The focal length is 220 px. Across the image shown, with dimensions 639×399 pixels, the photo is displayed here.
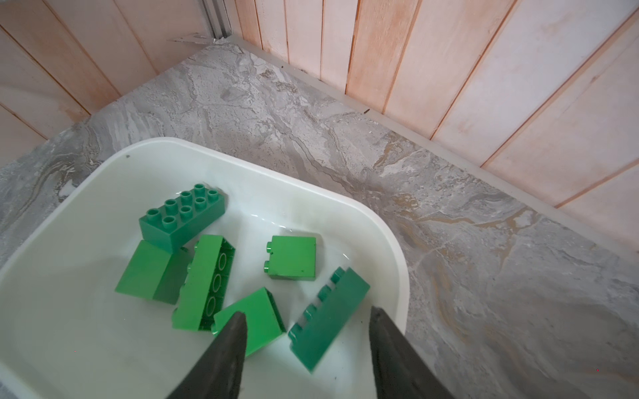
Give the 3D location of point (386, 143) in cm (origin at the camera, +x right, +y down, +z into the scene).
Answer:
(9.7, -5.7, 26.3)

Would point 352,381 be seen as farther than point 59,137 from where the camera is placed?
No

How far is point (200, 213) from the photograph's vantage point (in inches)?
7.62

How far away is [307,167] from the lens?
0.824 feet

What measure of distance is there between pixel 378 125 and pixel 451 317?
0.20 m

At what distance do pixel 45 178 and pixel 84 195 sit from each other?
16.5cm

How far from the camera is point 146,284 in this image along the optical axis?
0.546 ft

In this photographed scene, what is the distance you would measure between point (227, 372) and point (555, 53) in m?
0.29

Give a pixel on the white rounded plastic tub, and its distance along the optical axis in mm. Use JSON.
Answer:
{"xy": [294, 193], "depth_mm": 172}

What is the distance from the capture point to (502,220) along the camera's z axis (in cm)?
21.2

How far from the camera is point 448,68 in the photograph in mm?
231

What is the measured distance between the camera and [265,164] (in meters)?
0.26

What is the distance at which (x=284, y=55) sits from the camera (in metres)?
0.38

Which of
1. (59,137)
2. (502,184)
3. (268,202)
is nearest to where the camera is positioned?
(268,202)

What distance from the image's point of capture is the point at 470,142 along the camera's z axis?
259 mm

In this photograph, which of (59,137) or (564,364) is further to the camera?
(59,137)

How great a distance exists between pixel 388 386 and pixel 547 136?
0.867 feet

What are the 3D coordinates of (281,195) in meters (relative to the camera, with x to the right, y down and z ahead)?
(-0.019, 0.000, 0.183)
